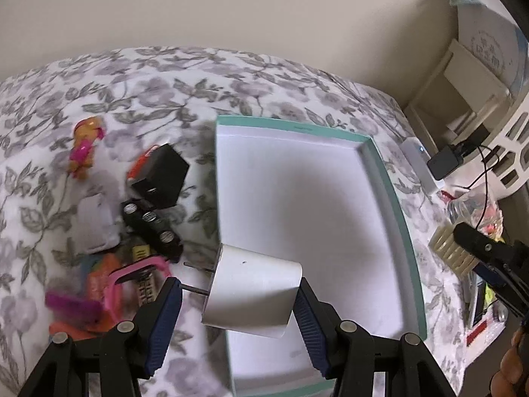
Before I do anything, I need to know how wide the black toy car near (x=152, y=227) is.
Just about 27 mm.

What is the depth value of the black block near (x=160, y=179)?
It's 198 mm away.

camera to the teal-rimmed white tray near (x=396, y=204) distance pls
248 mm.

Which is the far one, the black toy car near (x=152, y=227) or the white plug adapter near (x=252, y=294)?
The black toy car is further.

